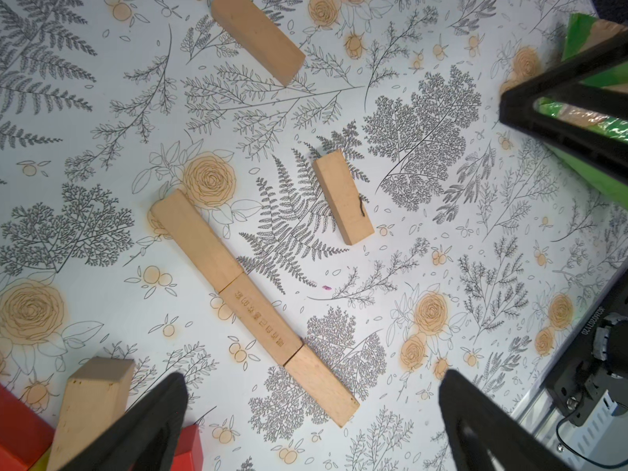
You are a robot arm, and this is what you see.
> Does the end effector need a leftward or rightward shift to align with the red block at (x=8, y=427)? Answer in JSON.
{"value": "left"}
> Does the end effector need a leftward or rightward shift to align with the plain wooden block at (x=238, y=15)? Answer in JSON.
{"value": "left"}
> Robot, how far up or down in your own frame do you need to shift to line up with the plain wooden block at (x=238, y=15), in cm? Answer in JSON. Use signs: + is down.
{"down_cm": -13.7}
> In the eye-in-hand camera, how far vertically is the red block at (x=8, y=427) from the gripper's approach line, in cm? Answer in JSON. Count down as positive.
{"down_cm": 8.6}
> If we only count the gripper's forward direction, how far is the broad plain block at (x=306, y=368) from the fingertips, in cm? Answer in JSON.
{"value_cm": 8.5}
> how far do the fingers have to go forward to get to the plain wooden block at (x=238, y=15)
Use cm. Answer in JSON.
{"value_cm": 19.1}
